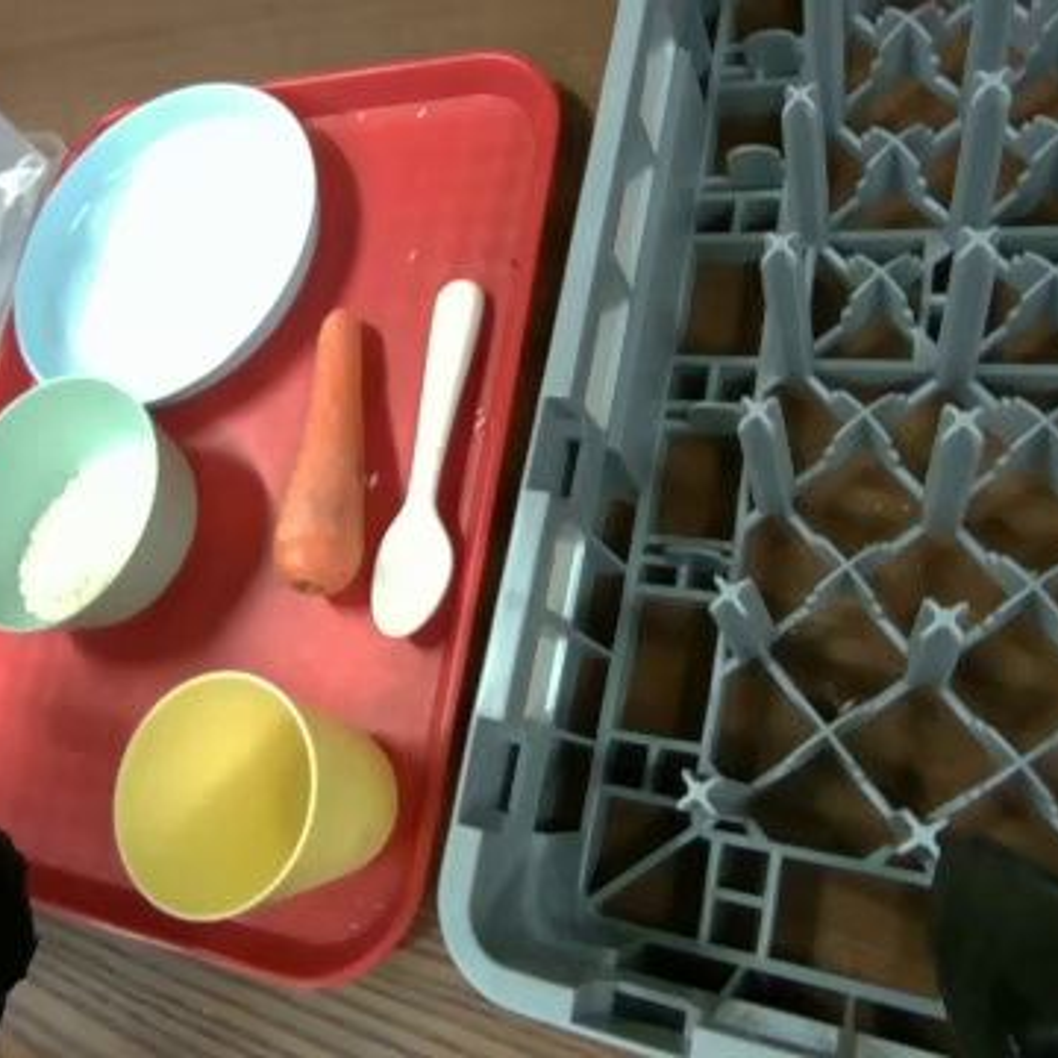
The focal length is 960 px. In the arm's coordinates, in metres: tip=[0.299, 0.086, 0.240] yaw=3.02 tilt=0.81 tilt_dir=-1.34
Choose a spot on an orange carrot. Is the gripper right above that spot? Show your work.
Orange carrot: pixel (318, 518)
Where the gripper would land: (723, 854)
Error right in the picture ≈ -0.145 m
Error up in the picture ≈ 0.122 m
Picture right, in the arm's axes = (cos(yaw), sin(yaw)) = (cos(3.02), sin(3.02)) = (-0.993, 0.121)
Picture up, in the arm's axes = (-sin(yaw), cos(yaw)) = (-0.121, -0.993)
Move = error right · picture right + error up · picture up = -0.145 · (-0.993, 0.121) + 0.122 · (-0.121, -0.993) = (0.129, -0.139) m
New position = tip + move = (0.299, 0.086) + (0.129, -0.139) = (0.428, -0.053) m
Distance to move = √(0.129² + (-0.139)²) = 0.190 m
Lined up (within 0.02 m)? 0.190 ≥ 0.02, so no
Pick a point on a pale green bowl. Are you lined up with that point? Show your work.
Pale green bowl: pixel (77, 415)
Where the gripper would land: (723, 854)
Error right in the picture ≈ -0.278 m
Error up in the picture ≈ 0.189 m
Picture right, in the arm's axes = (cos(yaw), sin(yaw)) = (cos(3.02), sin(3.02)) = (-0.993, 0.121)
Picture up, in the arm's axes = (-sin(yaw), cos(yaw)) = (-0.121, -0.993)
Move = error right · picture right + error up · picture up = -0.278 · (-0.993, 0.121) + 0.189 · (-0.121, -0.993) = (0.253, -0.221) m
New position = tip + move = (0.299, 0.086) + (0.253, -0.221) = (0.552, -0.135) m
Distance to move = √(0.253² + (-0.221)²) = 0.336 m
Lined up (within 0.02 m)? 0.336 ≥ 0.02, so no
